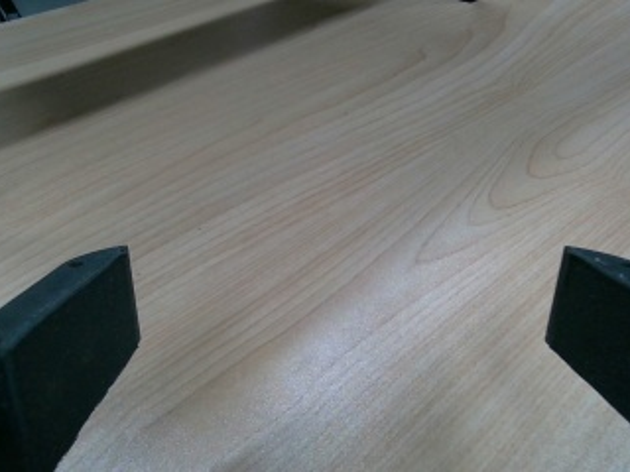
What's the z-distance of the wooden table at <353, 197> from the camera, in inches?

Somewhere near 7.3 in.

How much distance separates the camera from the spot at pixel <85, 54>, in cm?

The spot at pixel <85, 54> sits about 32.3 cm away.

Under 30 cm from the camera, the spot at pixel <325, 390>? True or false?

true

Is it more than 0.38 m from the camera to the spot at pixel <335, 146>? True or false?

false

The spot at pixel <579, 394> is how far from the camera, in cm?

Close to 12.0 cm.

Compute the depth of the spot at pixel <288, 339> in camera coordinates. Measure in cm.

13.5 cm, roughly.

